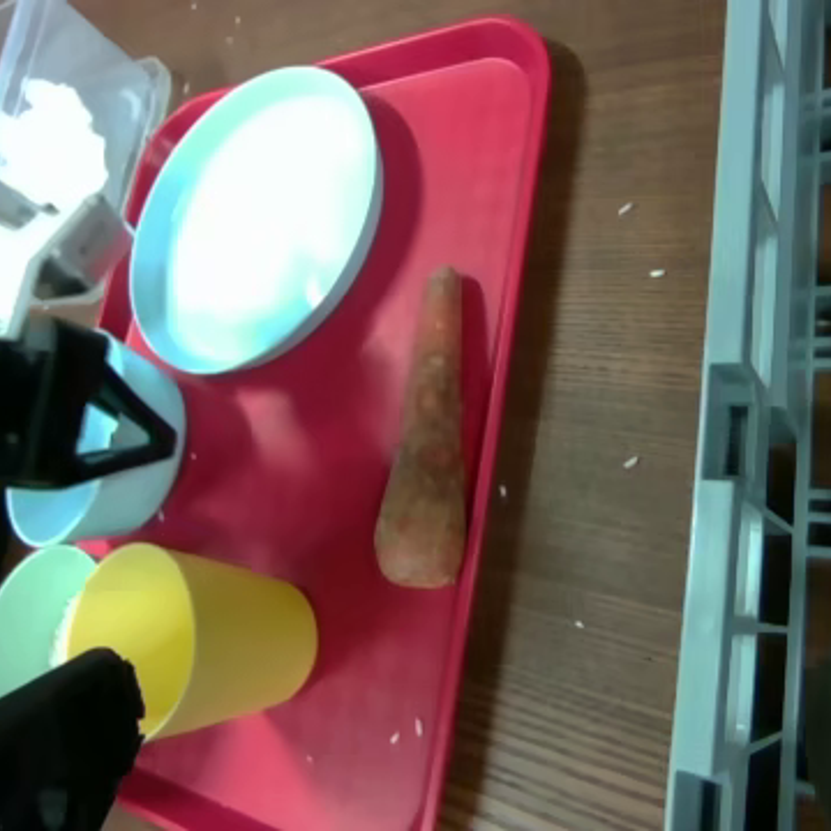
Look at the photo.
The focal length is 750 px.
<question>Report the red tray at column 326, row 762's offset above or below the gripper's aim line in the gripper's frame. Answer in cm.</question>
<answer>down: 20.2 cm</answer>
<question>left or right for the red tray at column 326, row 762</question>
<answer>left</answer>
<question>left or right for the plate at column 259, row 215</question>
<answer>left</answer>
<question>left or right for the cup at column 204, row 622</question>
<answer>left</answer>
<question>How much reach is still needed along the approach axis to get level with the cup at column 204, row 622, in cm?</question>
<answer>about 14.6 cm</answer>
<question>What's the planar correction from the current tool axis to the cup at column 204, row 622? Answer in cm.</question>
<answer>left: 9.7 cm and down: 11.3 cm</answer>
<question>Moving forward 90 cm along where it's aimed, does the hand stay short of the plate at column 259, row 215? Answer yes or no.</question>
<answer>no</answer>
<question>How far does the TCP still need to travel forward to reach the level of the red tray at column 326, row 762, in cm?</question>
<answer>about 16.0 cm</answer>
